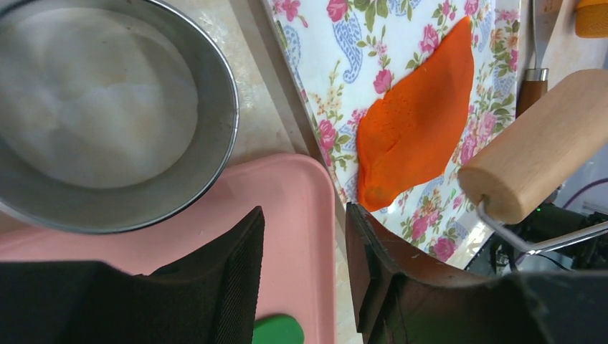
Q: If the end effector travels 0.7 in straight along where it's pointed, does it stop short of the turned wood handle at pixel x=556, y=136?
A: yes
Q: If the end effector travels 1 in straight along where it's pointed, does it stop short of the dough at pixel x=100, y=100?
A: no
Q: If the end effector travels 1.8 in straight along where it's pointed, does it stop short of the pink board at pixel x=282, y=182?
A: no
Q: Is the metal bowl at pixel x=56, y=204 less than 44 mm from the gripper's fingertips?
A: no
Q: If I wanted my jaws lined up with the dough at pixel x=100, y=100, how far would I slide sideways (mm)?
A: left by 76 mm
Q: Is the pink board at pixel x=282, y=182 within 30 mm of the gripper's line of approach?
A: yes
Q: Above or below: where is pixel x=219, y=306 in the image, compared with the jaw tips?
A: below
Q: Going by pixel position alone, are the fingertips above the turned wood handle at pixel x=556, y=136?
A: no
